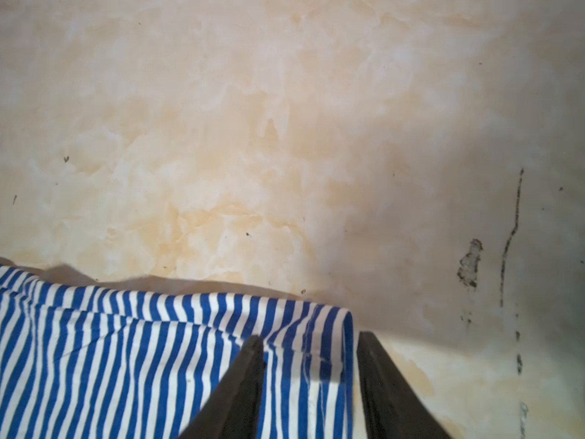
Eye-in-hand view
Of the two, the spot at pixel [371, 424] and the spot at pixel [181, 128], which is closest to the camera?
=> the spot at pixel [371, 424]
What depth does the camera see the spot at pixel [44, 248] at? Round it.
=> approx. 18 centimetres
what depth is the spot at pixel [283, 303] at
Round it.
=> approx. 13 centimetres
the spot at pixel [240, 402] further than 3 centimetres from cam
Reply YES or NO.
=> YES
